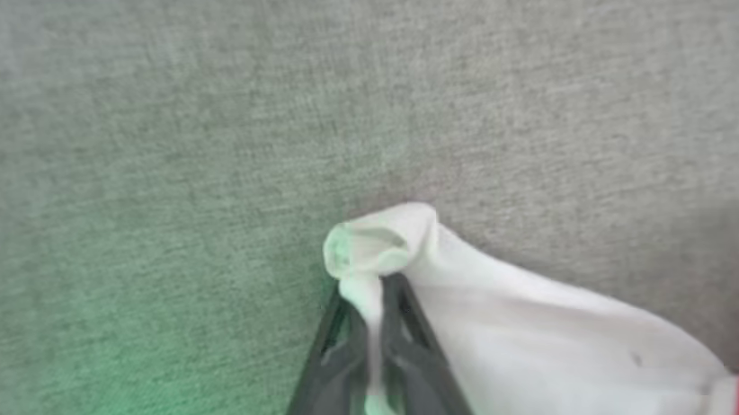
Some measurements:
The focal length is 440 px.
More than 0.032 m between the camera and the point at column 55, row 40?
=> yes
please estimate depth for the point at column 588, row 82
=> 0.091 m from the camera.
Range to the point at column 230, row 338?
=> 0.084 m, roughly.
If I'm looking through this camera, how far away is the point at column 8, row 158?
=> That's 0.076 m.
